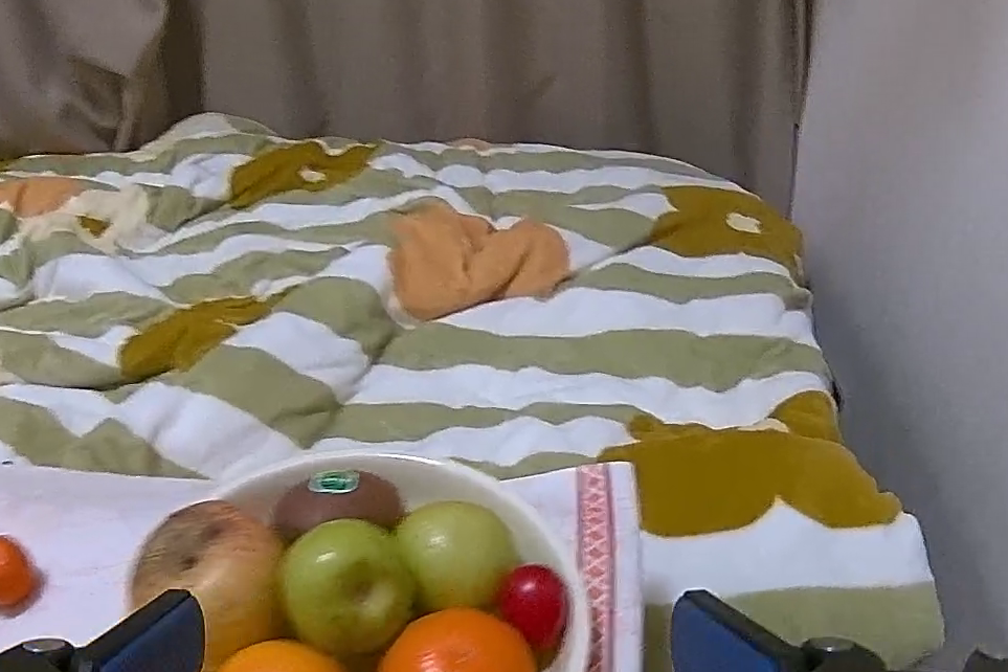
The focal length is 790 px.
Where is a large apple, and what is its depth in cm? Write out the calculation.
Position in the image: (348, 590)
Opposite edges: (316, 526), (373, 651)
Size in the image = sqrt((373 - 316)^2 + (651 - 526)^2) = 137 px
True size ≈ 5.2 cm
Distance from the camera = focal length * true size / size in the image = 790 * 5.2 / 137 = 30.0 cm
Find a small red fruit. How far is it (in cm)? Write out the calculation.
Position in the image: (534, 595)
Opposite edges: (508, 575), (565, 632)
Size in the image = sqrt((565 - 508)^2 + (632 - 575)^2) = 81 px
True size ≈ 3.2 cm
Distance from the camera = focal length * true size / size in the image = 790 * 3.2 / 81 = 31.2 cm
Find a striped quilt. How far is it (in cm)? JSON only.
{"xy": [191, 301], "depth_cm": 91.7}
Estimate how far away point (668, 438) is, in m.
0.606
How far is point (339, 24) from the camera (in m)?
1.293
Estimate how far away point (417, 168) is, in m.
1.156
